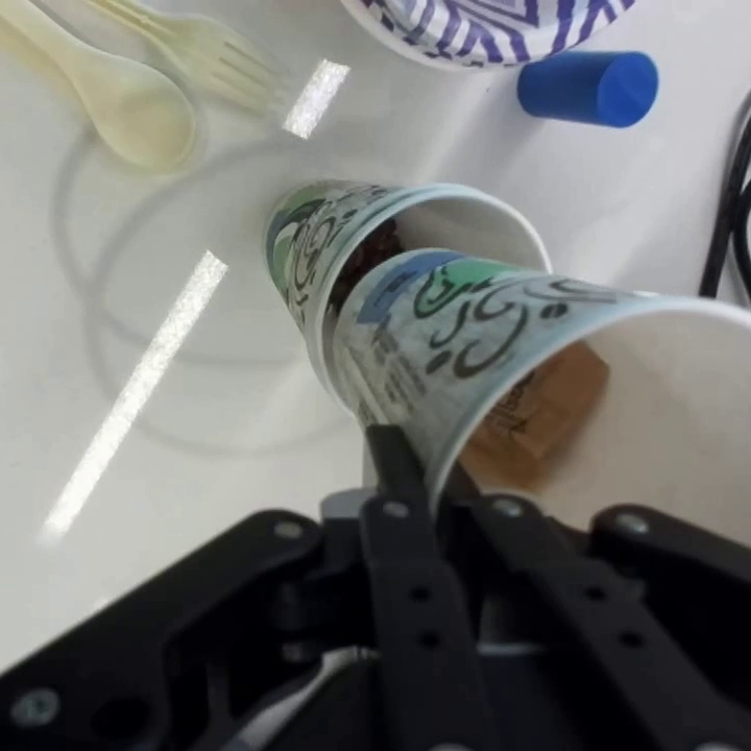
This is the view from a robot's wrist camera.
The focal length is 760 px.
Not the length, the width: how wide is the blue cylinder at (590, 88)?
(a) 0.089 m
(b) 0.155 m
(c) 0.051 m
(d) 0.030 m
(d)
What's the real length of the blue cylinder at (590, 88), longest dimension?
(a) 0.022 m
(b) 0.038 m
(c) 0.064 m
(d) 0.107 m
(c)
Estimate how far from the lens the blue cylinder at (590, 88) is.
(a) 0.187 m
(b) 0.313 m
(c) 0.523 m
(b)
